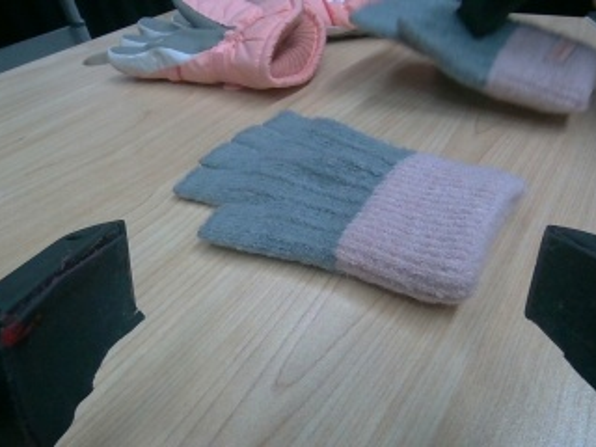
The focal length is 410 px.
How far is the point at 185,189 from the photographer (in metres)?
0.216

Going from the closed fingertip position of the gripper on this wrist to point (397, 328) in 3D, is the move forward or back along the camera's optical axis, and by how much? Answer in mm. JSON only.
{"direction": "forward", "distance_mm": 32}

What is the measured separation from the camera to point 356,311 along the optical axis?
152 mm

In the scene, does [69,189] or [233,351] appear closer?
[233,351]

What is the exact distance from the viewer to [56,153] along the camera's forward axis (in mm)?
274

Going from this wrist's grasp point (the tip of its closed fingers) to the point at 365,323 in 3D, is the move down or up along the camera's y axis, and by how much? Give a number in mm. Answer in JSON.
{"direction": "down", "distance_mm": 29}

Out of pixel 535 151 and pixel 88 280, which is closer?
pixel 88 280

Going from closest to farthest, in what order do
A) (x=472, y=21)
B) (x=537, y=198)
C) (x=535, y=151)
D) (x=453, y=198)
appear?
1. (x=453, y=198)
2. (x=537, y=198)
3. (x=535, y=151)
4. (x=472, y=21)

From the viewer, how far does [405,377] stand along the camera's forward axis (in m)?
0.131

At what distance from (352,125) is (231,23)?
0.159 metres

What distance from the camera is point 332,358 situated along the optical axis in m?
0.139

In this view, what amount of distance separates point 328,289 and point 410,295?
1.25 inches

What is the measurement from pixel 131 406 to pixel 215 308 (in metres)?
0.045

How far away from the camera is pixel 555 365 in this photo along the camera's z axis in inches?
5.10

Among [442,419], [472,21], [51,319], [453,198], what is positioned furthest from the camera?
[472,21]

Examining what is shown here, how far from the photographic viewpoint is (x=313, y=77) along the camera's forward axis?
1.076 ft

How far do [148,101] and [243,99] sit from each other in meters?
0.082

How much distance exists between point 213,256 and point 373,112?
0.154 metres

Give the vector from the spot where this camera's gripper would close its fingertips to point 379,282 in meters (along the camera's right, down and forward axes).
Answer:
(0.023, 0.015, 0.043)

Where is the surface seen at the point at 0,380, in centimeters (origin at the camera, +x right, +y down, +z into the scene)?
(-4.2, 2.2, 5.6)

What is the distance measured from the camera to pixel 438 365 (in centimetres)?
13.3

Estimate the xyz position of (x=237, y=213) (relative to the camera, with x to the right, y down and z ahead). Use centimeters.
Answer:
(-2.9, -0.5, 19.1)

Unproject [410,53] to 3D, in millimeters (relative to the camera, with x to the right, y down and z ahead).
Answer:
(97, -147, 350)

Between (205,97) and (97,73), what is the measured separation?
153 mm

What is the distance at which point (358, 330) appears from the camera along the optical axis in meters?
0.146

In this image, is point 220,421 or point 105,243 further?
point 220,421

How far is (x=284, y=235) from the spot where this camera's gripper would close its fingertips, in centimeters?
6.1
